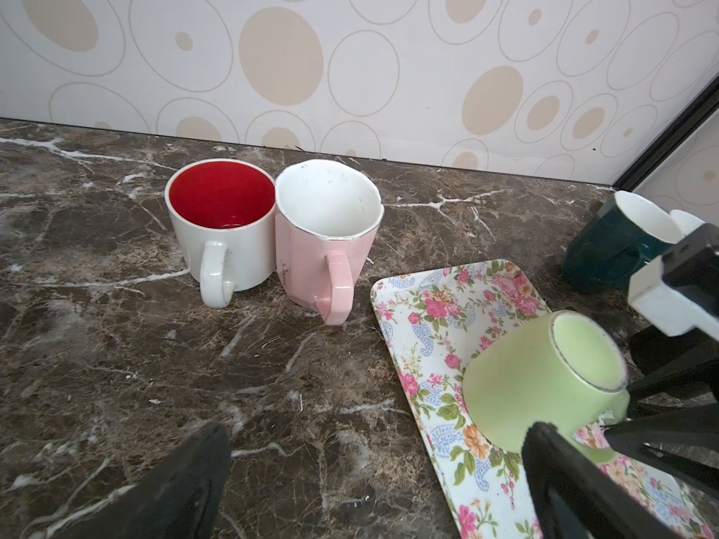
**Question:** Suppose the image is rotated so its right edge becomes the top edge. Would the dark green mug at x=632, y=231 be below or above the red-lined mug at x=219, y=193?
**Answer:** Above.

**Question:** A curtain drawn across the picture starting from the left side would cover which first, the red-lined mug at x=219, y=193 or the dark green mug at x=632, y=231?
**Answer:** The red-lined mug.

